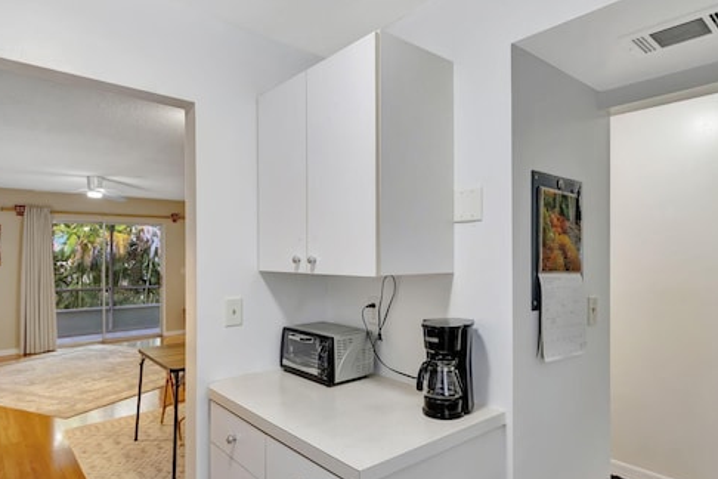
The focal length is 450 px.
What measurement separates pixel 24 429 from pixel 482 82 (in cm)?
447

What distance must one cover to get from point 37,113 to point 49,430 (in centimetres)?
255

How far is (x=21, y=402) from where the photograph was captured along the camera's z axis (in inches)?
179

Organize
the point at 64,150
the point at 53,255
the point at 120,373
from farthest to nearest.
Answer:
1. the point at 53,255
2. the point at 120,373
3. the point at 64,150

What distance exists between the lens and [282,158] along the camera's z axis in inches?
74.2

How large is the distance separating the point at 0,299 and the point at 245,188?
6580 millimetres

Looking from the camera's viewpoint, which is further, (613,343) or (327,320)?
(613,343)

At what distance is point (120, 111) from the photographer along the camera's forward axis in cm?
313

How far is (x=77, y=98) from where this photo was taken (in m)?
2.89

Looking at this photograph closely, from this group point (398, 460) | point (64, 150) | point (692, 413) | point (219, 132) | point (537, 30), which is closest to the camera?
point (398, 460)

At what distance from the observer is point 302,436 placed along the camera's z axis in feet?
4.34

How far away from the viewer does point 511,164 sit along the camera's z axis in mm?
1493

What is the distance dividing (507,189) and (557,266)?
0.41m

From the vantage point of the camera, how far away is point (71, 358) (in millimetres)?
6366

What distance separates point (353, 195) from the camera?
4.99 ft

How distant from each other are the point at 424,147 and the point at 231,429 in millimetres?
1251

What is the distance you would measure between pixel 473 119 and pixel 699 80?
0.84 meters

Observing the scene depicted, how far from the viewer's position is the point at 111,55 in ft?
5.52

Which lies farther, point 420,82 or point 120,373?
point 120,373

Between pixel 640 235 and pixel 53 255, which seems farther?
pixel 53 255

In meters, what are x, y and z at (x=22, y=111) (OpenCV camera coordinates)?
(-2.25, -0.86, 3.16)

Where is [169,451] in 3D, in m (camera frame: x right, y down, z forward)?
(-1.42, 1.59, 3.45)

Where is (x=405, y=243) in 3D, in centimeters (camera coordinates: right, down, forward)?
(16, 1, 151)
